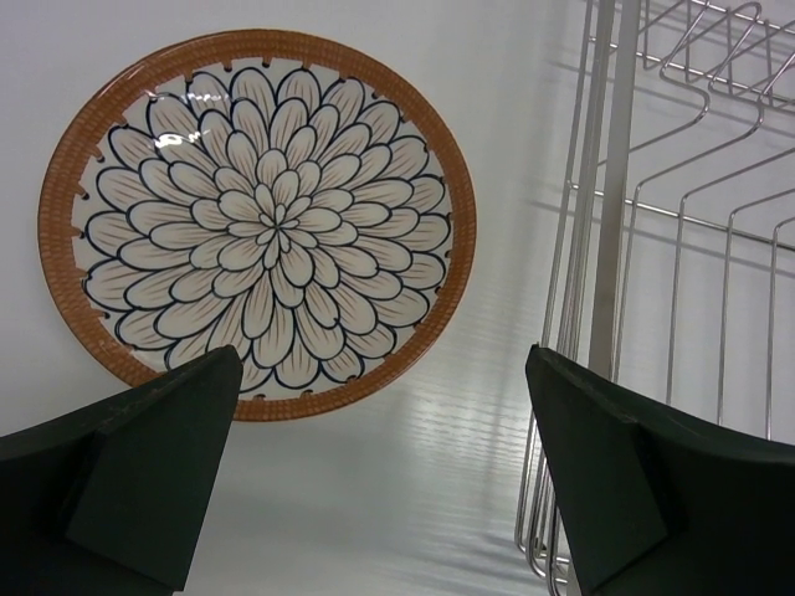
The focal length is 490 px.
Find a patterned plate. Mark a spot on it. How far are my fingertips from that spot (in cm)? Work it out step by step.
Where the fingertips would meet: at (380, 359), depth ≈ 14.9 cm
Patterned plate: at (257, 193), depth ≈ 26.4 cm
Forward = object depth − fingertip depth = 26.4 − 14.9 = 11.5 cm
Right of the fingertips ≈ -7.2 cm
Down from the fingertips ≈ -7.6 cm
Total distance = √(forward² + right² + down²) = √(11.5² + (-7.2)² + (-7.6)²) = 15.6 cm
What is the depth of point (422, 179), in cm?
26.8
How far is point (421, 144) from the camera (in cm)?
26.7
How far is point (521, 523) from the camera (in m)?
0.25
